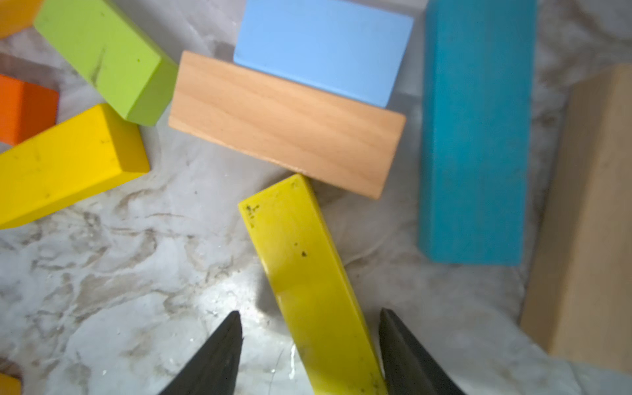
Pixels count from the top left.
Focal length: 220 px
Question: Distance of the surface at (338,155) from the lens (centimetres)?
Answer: 8.0 cm

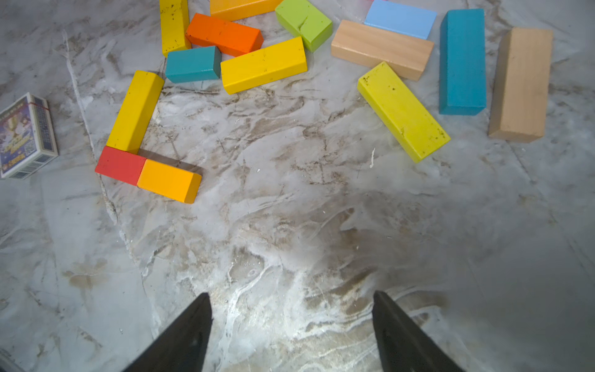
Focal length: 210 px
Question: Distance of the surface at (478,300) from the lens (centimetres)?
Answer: 16.0 cm

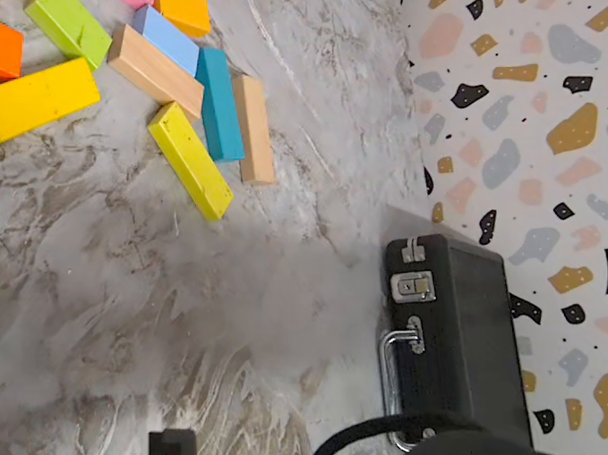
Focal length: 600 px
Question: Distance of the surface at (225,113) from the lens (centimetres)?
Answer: 49.7 cm

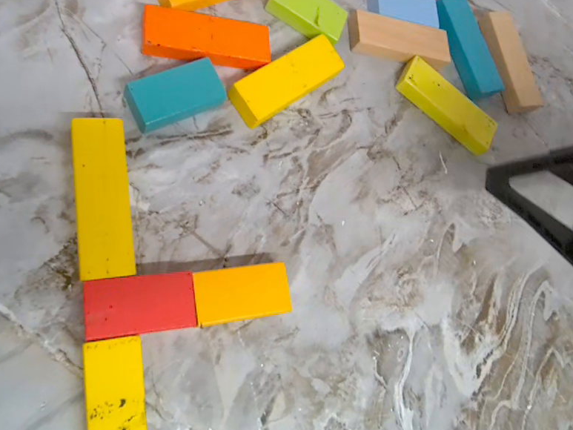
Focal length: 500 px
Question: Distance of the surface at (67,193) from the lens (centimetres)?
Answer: 28.6 cm

